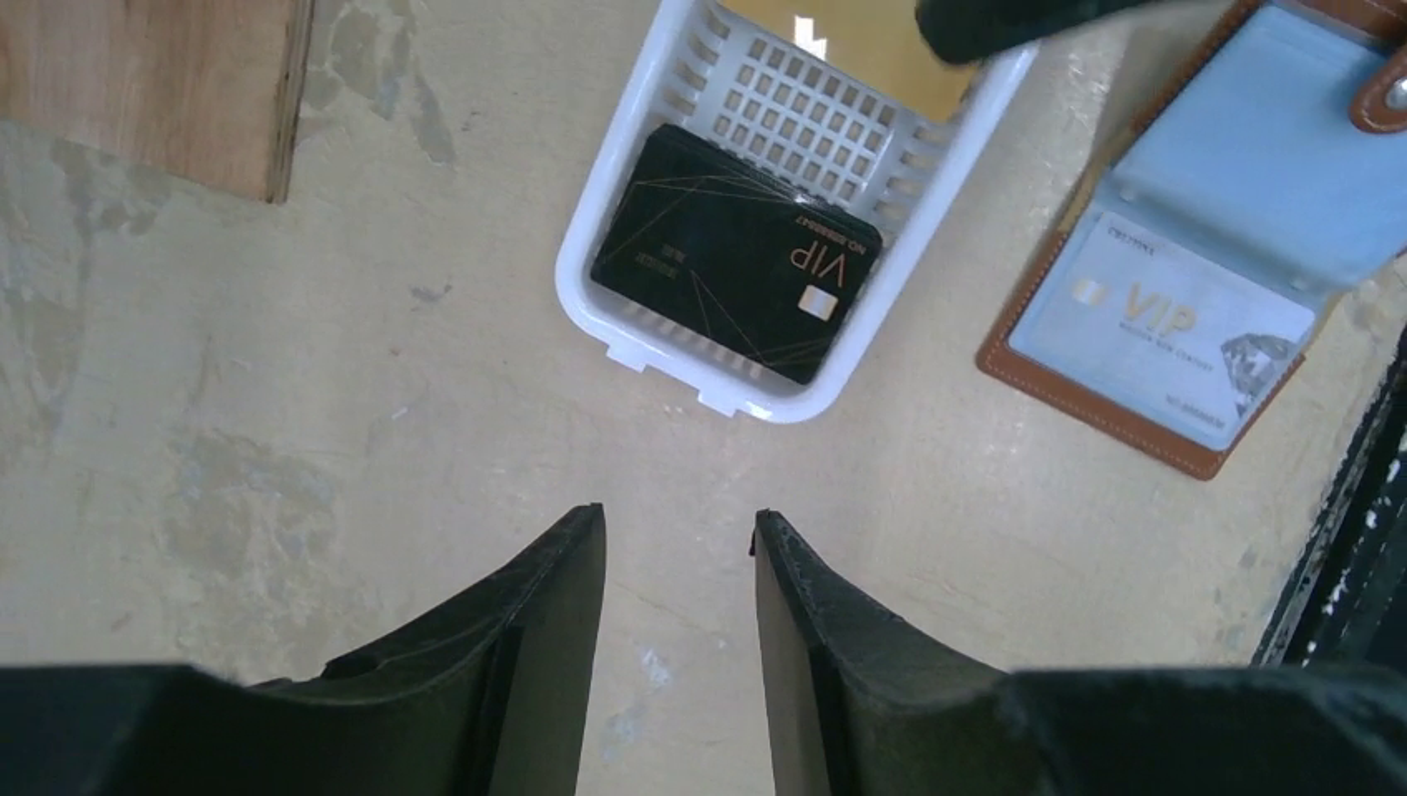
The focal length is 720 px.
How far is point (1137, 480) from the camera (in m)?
0.28
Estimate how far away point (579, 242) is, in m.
0.24
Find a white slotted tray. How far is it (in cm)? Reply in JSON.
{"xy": [725, 82], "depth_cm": 25.6}
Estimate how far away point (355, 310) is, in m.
0.29
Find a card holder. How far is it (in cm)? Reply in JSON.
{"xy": [1233, 216], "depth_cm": 24.1}
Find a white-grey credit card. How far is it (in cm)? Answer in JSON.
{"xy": [1150, 324], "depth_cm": 25.8}
